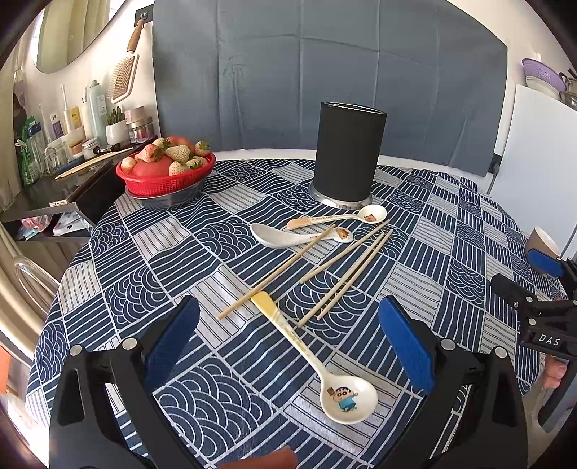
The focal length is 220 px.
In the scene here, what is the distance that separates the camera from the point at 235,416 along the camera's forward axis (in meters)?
0.123

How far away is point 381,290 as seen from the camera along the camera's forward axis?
0.225 meters

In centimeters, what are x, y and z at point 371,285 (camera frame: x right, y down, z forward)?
(9.5, 5.7, 23.1)

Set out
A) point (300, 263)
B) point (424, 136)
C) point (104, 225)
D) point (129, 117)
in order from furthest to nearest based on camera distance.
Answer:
point (424, 136) → point (129, 117) → point (104, 225) → point (300, 263)

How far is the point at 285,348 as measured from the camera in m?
0.173

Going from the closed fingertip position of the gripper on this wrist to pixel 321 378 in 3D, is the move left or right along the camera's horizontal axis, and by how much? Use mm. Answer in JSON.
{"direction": "right", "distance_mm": 27}

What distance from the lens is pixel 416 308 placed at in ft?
0.671

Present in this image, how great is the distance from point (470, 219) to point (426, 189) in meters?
0.130

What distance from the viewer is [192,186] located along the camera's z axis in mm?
317

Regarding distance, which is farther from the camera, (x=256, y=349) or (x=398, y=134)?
(x=398, y=134)

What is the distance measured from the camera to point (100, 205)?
0.995 ft

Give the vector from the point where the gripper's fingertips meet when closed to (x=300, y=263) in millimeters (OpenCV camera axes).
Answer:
(15, -2, 124)

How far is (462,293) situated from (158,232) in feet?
1.414

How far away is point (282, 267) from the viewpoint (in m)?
0.237

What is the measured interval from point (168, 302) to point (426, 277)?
0.992 feet

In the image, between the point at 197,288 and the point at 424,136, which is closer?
the point at 197,288

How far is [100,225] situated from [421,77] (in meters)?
0.830

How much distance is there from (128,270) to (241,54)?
51.2 centimetres

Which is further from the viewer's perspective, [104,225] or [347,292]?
[104,225]

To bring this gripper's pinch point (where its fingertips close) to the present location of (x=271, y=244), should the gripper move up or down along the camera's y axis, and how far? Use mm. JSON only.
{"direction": "up", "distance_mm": 24}

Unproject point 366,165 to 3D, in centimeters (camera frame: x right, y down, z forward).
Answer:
(12.2, -10.7, 31.5)

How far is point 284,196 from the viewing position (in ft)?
1.229

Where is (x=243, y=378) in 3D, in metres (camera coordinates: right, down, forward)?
(-0.035, 0.116, 0.149)

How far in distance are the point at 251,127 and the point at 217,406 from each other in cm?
56.9

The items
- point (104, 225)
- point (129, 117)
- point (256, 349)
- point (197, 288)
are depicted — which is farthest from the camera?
point (129, 117)

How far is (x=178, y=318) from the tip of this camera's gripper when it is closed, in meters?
0.067

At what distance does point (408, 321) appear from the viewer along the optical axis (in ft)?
0.264
